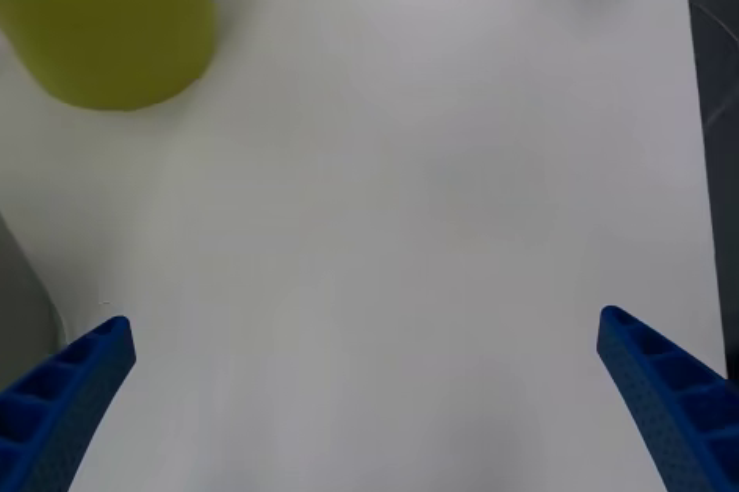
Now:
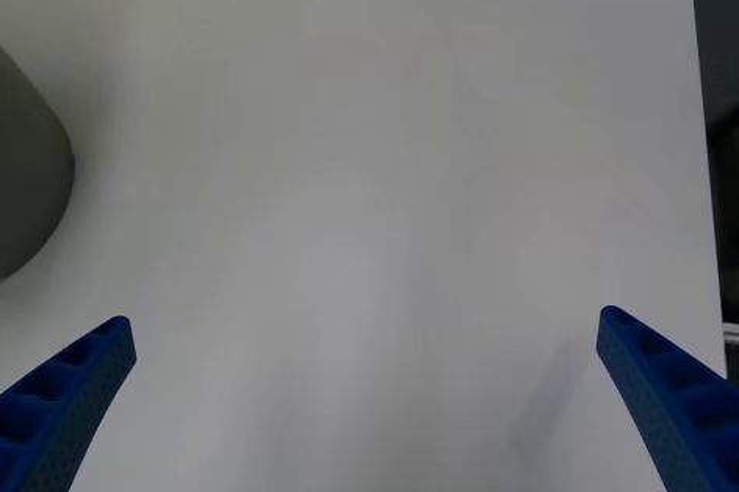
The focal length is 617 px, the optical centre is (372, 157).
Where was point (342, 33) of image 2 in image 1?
[361, 243]
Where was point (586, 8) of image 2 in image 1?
[608, 248]
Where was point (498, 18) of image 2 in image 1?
[520, 247]
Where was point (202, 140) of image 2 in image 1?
[200, 344]
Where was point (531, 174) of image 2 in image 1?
[545, 430]
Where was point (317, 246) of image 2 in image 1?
[307, 490]
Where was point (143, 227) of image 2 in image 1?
[117, 442]
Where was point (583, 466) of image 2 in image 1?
out of view
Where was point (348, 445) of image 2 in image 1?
out of view
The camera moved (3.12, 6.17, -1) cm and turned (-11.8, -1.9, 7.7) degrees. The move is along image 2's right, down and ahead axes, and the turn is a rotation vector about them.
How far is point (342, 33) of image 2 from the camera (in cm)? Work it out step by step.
Same point in image 1: (361, 243)
Lens distortion: small
With the camera's turn undone = (361, 243) rotated by (11.8, 1.9, -7.7) degrees = (385, 115)
Parallax in y = 115 - 33 = 82 px
Pixels from centre = 115 - 157 = -42 px
Depth = (focal length * move down - pixels from centre * move ahead) / parallax = (617 * 6.17 - (-42) * (-1)) / 82 = (3806.89 - 42) / 82 = 3764.89 / 82 = 45.9 cm
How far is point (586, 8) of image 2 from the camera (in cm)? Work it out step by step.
Same point in image 1: (608, 248)
Lens distortion: small
With the camera's turn undone = (608, 248) rotated by (11.8, 1.9, -7.7) degrees = (632, 87)
Parallax in y = 87 - 8 = 79 px
Pixels from centre = 87 - 157 = -70 px
Depth = (focal length * move down - pixels from centre * move ahead) / parallax = (617 * 6.17 - (-70) * (-1)) / 79 = (3806.89 - 70) / 79 = 3736.89 / 79 = 47.3 cm
